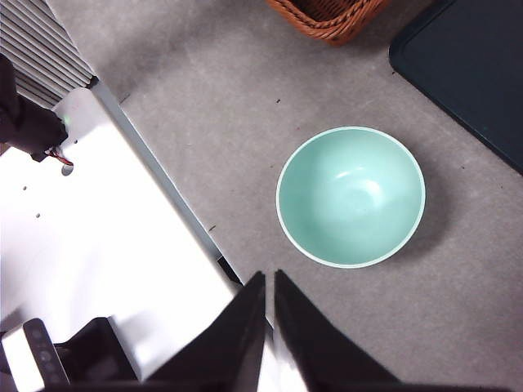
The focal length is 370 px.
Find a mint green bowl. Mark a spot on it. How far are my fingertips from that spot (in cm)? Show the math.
Where the fingertips would meet: at (270, 283), depth ≈ 12.3 cm
Mint green bowl: at (351, 189), depth ≈ 35.4 cm
Ahead = object depth − fingertip depth = 35.4 − 12.3 = 23.1 cm
Right of the fingertips ≈ 7.9 cm
Down from the fingertips ≈ -3.4 cm
Straight-line distance = √(ahead² + right² + down²) = √(23.1² + 7.9² + (-3.4)²) = 24.6 cm
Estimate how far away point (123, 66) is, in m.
0.50
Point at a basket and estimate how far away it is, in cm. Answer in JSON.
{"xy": [331, 20], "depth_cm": 33.9}
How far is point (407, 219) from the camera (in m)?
0.30
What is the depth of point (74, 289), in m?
0.42
